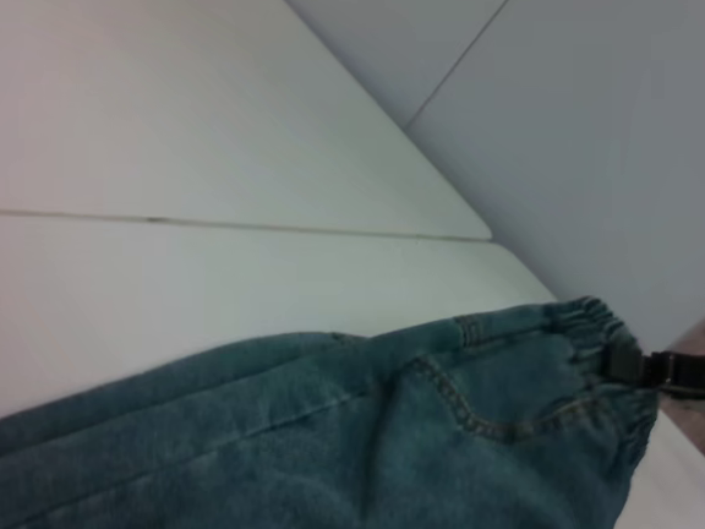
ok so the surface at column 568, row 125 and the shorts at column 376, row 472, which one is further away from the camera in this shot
The surface at column 568, row 125.
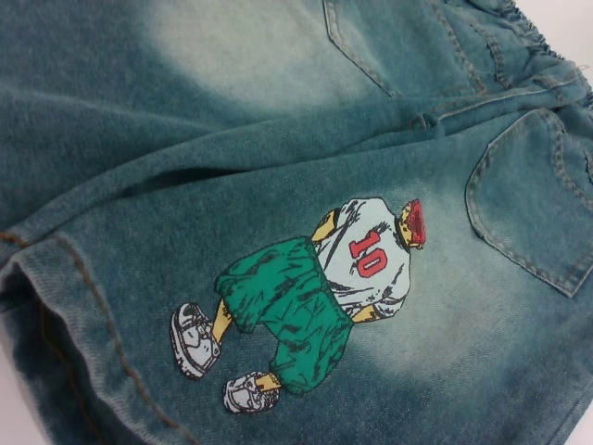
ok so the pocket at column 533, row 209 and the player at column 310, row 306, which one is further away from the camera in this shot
The pocket.
